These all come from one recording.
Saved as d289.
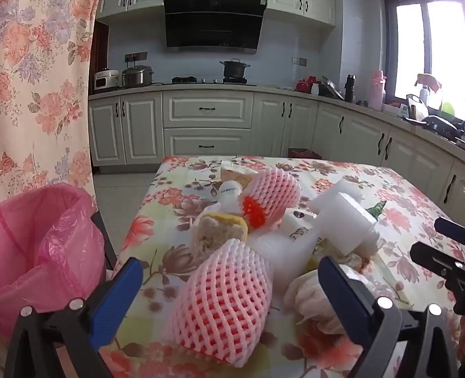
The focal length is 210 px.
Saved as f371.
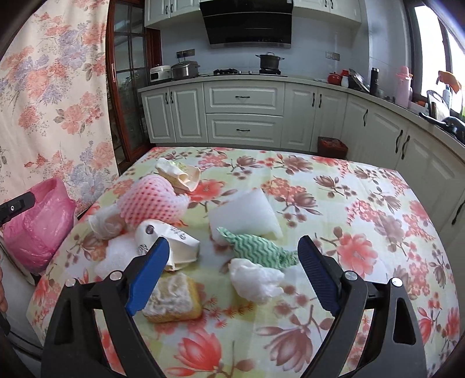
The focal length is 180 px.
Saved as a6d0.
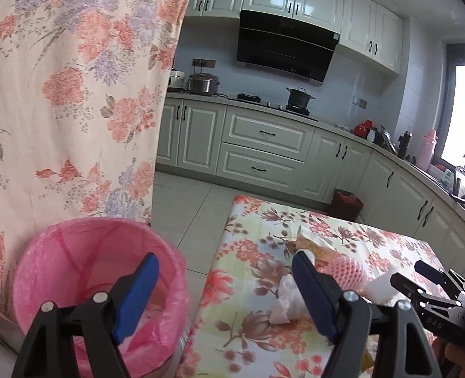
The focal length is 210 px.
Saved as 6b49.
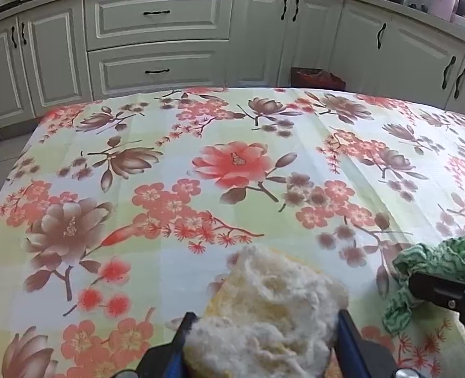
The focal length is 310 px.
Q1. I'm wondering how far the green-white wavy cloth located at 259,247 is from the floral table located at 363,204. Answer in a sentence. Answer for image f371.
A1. distance from the floral table located at 363,204 to the green-white wavy cloth located at 259,247 is roughly 26 centimetres

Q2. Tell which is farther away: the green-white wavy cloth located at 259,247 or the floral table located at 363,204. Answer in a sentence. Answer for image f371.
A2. From the camera's viewpoint, the farther of the green-white wavy cloth located at 259,247 and the floral table located at 363,204 is the floral table.

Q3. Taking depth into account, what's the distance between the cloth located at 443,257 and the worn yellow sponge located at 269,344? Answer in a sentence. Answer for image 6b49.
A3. The cloth located at 443,257 and the worn yellow sponge located at 269,344 sit about 15 centimetres from each other.

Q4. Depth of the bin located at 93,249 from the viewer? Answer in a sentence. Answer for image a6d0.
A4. The bin located at 93,249 appears at a camera distance of 28 centimetres.

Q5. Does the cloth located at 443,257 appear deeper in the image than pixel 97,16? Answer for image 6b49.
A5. No

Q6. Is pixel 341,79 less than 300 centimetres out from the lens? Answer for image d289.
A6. Yes

